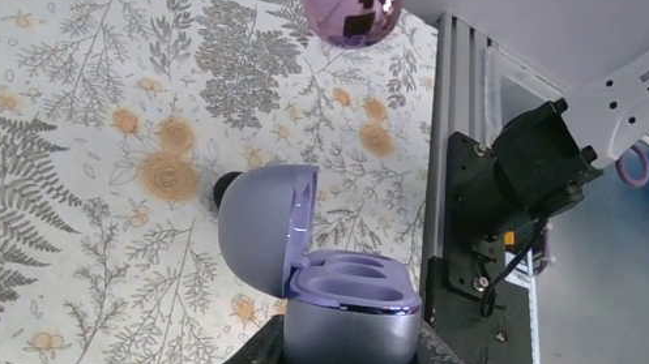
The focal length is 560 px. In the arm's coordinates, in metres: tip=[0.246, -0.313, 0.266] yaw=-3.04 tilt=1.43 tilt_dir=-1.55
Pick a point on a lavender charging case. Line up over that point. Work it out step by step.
Lavender charging case: pixel (346, 288)
Going straight down, the gripper lands at: (347, 329)
Error right in the image: about -0.019 m
Error up in the image: about -0.009 m, ignoring height (the point only appears above the landing spot because of the viewpoint)
Image right, in the arm's axes = (cos(yaw), sin(yaw)) = (cos(-3.04), sin(-3.04)) = (-0.995, -0.101)
Image up, in the arm's axes = (-sin(yaw), cos(yaw)) = (0.101, -0.995)
Move = error right * image right + error up * image up = -0.019 * (-0.995, -0.101) + (-0.009) * (0.101, -0.995) = (0.018, 0.011) m
New position = tip + move = (0.246, -0.313) + (0.018, 0.011) = (0.264, -0.302) m
Length of the move = sqrt(0.018^2 + 0.011^2) = 0.021 m
Lined up before moving (within 0.02 m)? 0.021 >= 0.02, so no
